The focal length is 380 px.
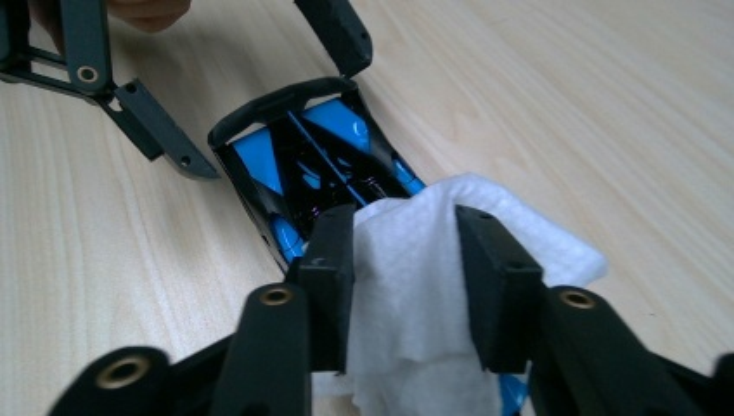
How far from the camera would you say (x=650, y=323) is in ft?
0.49

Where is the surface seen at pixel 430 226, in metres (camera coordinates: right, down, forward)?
(0.016, 0.005, 0.095)

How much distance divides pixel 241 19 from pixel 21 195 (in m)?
0.16

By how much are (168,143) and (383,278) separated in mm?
86

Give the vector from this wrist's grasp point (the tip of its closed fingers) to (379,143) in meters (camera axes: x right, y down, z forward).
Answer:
(-0.003, -0.033, 0.044)

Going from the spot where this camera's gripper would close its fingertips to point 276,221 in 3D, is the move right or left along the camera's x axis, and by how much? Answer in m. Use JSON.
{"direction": "left", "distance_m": 0.041}

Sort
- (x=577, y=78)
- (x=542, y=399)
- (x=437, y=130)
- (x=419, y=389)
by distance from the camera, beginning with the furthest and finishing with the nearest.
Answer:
(x=577, y=78) > (x=437, y=130) > (x=419, y=389) > (x=542, y=399)

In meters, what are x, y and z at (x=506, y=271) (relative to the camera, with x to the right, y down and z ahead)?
(0.025, 0.012, 0.068)

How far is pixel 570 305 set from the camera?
65mm

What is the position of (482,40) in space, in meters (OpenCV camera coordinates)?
(0.076, -0.109, 0.246)

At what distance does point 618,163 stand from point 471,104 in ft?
0.27

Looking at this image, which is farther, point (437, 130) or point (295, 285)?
point (437, 130)

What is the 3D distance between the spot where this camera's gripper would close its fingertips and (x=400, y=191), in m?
0.04

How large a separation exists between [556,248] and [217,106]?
17.8 cm

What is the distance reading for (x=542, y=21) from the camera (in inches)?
10.30

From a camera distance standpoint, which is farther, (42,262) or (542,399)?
(42,262)

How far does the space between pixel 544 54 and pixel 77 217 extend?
0.892 feet

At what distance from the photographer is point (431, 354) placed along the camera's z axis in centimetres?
8.5

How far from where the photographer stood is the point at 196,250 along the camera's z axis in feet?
0.51

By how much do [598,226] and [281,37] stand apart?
0.682 feet

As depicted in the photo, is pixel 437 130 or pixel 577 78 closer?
pixel 437 130

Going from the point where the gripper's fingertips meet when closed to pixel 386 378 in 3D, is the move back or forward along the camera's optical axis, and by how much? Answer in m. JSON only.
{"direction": "back", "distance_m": 0.024}

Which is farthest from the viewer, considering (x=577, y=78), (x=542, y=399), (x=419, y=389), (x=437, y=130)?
(x=577, y=78)

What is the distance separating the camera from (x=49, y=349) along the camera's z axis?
13.2 centimetres

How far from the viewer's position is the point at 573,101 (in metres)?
0.22

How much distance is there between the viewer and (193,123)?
0.19m

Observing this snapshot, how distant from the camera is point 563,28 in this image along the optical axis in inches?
10.14
